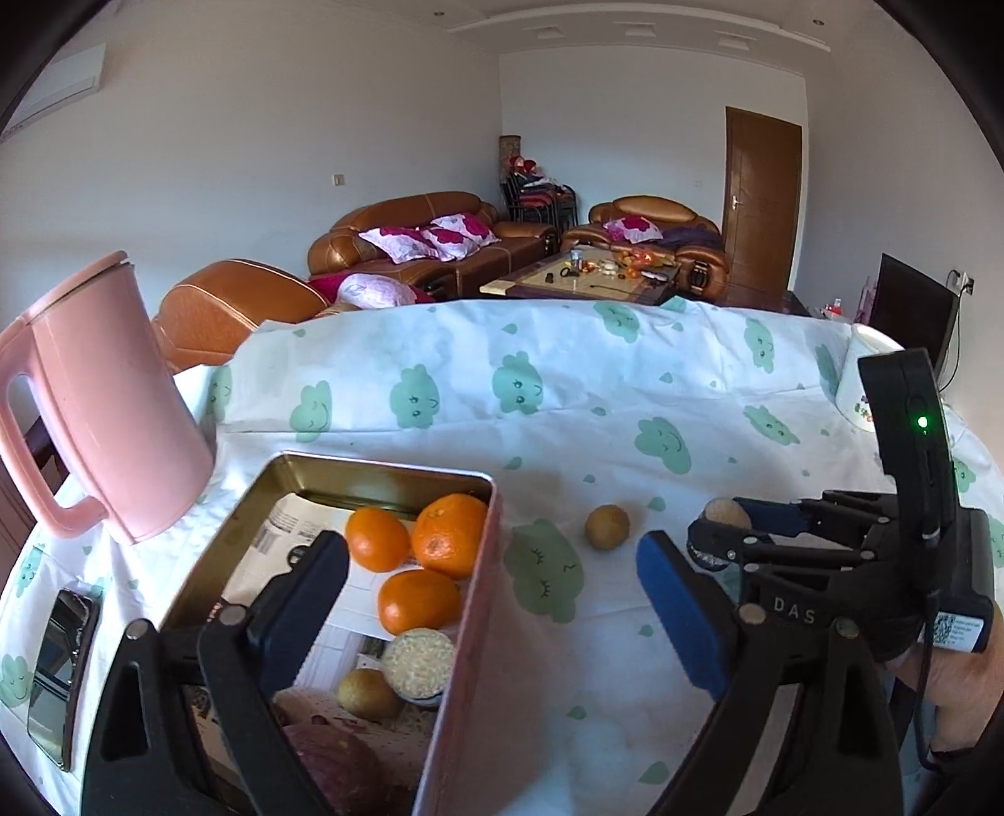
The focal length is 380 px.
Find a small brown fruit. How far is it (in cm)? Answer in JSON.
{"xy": [608, 525], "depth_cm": 20.7}
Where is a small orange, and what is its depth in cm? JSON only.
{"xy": [447, 528], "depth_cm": 18.6}
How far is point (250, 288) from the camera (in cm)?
98.0
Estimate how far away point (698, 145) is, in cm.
277.4
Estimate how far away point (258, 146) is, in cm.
158.1
